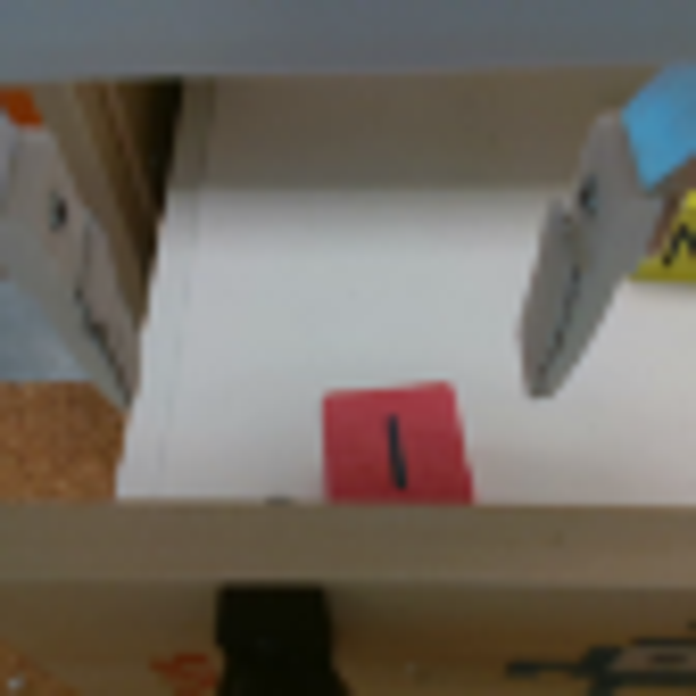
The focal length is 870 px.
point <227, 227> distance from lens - 29.2 cm
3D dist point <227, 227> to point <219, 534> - 14.7 cm
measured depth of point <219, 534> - 16.8 cm
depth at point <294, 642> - 15.8 cm
